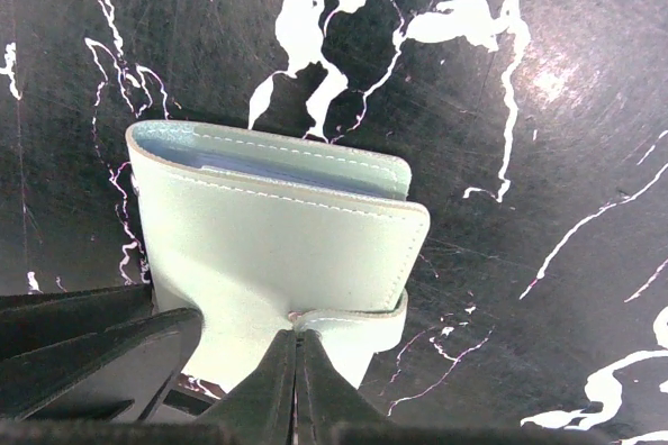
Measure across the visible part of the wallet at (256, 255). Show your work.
Actual span: about 8.2 cm
Edges: (147, 255), (417, 255)
Span in pixels = 417 - 147 = 270 px
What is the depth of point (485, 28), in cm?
10.1
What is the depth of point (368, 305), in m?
0.147
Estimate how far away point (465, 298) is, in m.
0.157
